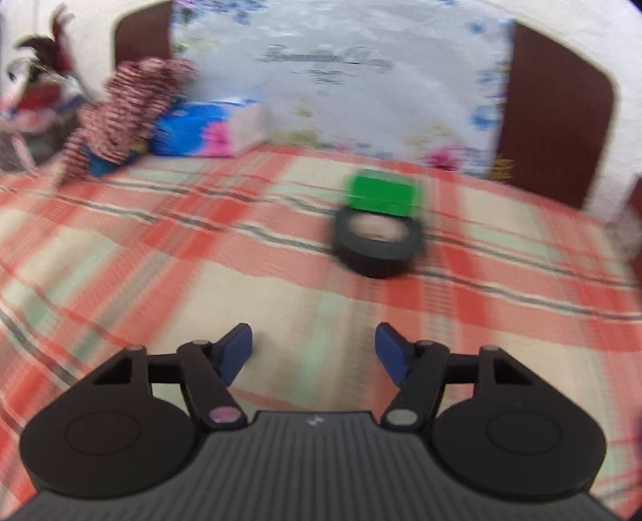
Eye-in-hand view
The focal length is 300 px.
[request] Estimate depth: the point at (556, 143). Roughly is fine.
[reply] The point at (556, 143) has a depth from the camera of 29 centimeters.
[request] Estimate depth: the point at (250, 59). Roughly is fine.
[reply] The point at (250, 59) has a depth from the camera of 34 centimeters.
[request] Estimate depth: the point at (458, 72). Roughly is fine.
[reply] The point at (458, 72) has a depth from the camera of 29 centimeters.
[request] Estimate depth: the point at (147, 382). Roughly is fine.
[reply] The point at (147, 382) has a depth from the camera of 7 centimeters.
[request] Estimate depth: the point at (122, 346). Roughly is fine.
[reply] The point at (122, 346) has a depth from the camera of 14 centimeters.
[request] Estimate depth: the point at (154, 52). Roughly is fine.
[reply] The point at (154, 52) has a depth from the camera of 34 centimeters.
